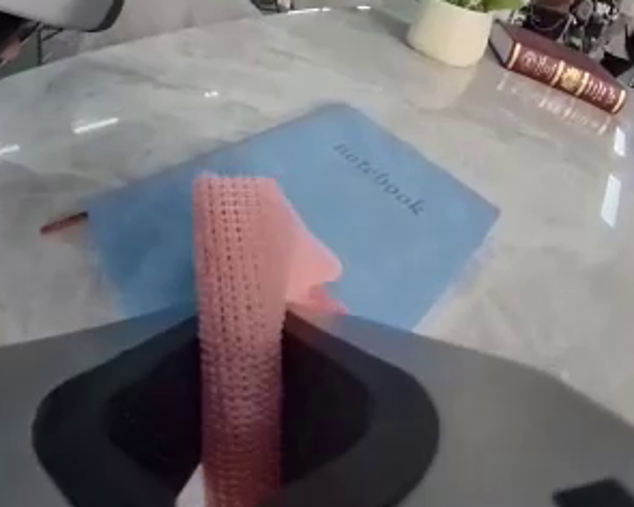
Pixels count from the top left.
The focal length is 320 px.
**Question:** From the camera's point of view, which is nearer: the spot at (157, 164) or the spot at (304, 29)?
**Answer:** spot at (157, 164)

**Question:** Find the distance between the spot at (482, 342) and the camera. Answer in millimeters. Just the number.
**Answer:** 168

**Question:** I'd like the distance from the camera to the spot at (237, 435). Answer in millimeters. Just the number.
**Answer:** 90

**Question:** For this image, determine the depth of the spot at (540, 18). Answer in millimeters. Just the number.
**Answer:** 1987

